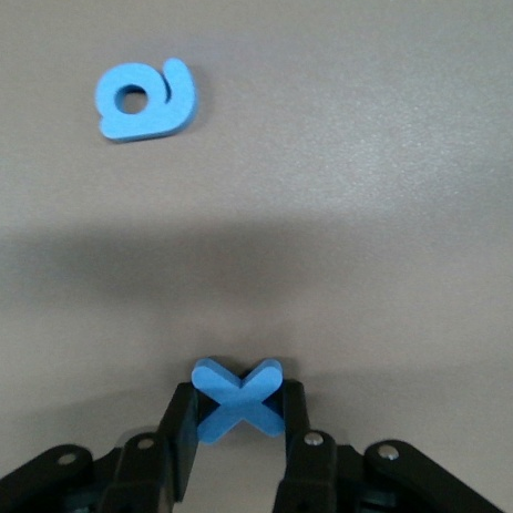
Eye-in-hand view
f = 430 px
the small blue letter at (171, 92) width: 3.3 cm
